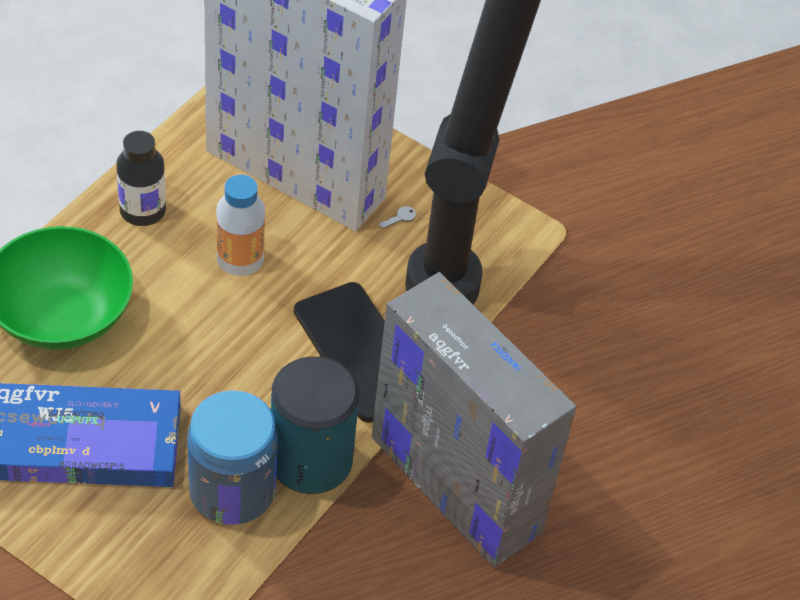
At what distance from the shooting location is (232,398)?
1479mm

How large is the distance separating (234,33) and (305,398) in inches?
14.63

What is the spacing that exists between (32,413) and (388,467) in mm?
316

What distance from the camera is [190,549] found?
150.7 cm

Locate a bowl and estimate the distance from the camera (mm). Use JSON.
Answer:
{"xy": [62, 286], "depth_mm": 1665}

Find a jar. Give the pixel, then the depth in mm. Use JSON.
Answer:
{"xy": [232, 457], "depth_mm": 1444}

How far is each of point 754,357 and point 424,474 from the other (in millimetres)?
360

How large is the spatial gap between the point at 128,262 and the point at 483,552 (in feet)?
1.39

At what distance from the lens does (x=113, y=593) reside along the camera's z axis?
147.6 cm

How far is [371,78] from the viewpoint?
1578 millimetres

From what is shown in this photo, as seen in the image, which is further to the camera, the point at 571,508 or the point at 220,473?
the point at 571,508

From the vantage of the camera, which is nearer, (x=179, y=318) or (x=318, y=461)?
(x=318, y=461)

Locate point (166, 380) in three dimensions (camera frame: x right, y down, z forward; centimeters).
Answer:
(-21.2, 7.3, 161.3)

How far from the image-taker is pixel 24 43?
2949mm

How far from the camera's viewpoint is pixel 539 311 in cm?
169.9

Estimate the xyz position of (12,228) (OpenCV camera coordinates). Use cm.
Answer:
(-59.0, -10.9, 270.3)

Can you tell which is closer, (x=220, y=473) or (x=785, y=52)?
(x=220, y=473)

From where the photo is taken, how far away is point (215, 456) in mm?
1445

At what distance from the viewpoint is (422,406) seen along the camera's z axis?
147.7cm
